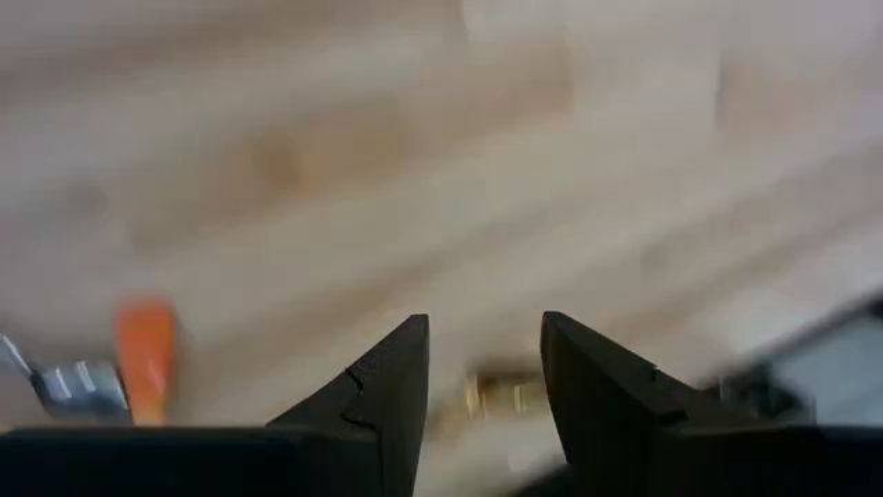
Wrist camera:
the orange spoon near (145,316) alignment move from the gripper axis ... left 143 mm, then down 38 mm
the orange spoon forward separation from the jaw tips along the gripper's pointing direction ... 77 mm
